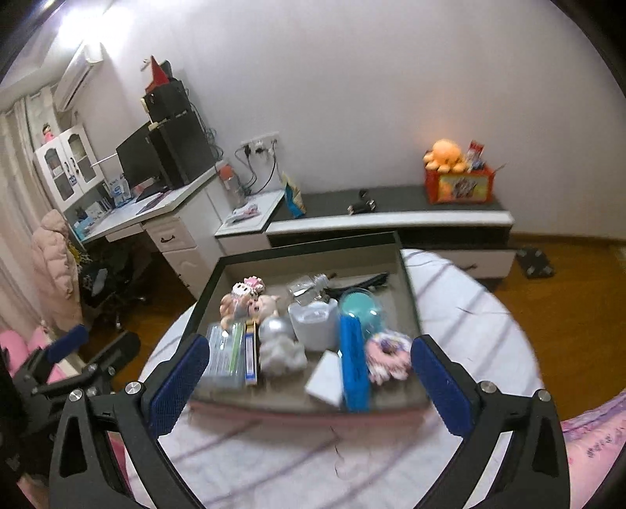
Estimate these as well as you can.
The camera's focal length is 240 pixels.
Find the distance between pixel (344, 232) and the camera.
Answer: Around 40.4 inches
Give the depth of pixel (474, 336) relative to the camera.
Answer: Around 8.9 inches
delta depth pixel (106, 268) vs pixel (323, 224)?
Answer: Around 12.9 inches
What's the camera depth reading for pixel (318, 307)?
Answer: Around 10.7 inches
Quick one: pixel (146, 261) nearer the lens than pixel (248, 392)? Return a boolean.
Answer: False
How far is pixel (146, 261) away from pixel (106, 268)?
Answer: Around 31.1 inches
